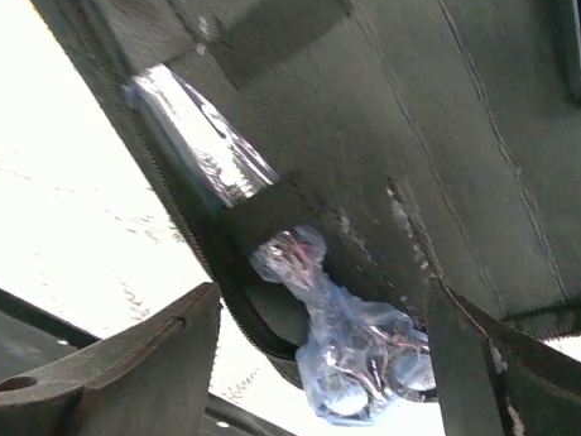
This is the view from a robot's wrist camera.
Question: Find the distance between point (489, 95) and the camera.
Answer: About 15 centimetres.

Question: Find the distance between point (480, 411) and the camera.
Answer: About 9 centimetres.

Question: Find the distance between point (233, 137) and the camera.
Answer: About 16 centimetres.

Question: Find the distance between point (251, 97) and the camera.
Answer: About 16 centimetres.

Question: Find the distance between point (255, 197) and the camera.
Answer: About 17 centimetres.

